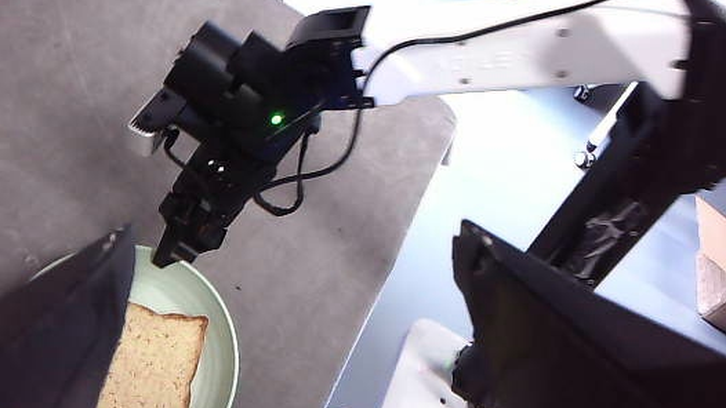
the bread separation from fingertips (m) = 0.405
